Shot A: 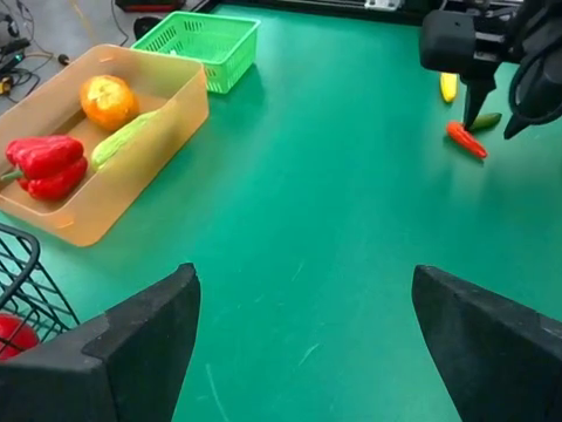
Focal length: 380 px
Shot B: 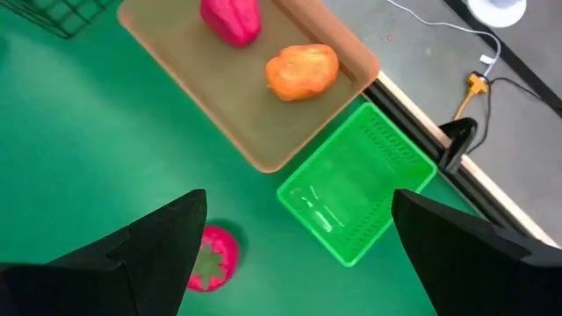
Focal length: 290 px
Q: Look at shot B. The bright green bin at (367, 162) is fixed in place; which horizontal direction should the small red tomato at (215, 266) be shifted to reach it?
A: Right
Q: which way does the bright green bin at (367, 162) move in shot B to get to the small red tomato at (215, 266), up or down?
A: Down
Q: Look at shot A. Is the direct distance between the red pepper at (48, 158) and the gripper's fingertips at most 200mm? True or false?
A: False
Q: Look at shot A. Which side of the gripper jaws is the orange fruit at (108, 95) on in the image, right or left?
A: Left
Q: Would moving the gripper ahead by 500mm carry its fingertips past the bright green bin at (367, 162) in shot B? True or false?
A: True
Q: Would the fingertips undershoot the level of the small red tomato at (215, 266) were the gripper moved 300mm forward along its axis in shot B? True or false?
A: False
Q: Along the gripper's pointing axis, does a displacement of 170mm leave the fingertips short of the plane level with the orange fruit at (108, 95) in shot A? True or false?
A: True
